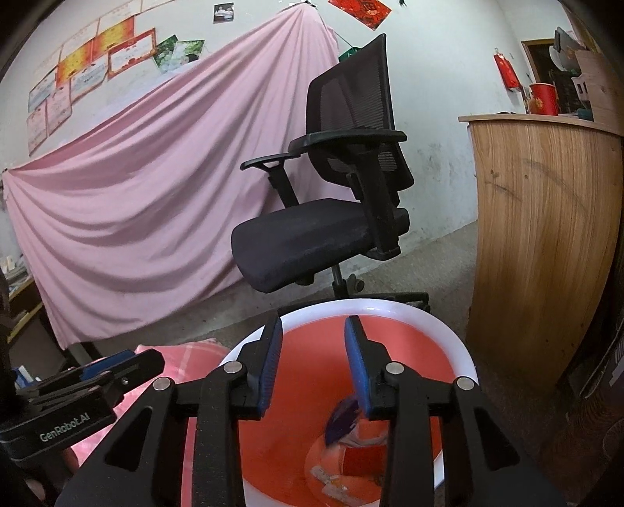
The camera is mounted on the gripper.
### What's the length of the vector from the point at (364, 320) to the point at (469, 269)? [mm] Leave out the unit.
1049

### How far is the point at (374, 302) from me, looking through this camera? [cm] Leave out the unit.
30.0

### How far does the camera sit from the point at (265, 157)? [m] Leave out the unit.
0.771

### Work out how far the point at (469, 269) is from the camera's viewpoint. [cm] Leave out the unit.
103.3

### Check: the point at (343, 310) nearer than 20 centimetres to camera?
No

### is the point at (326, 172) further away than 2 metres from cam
No

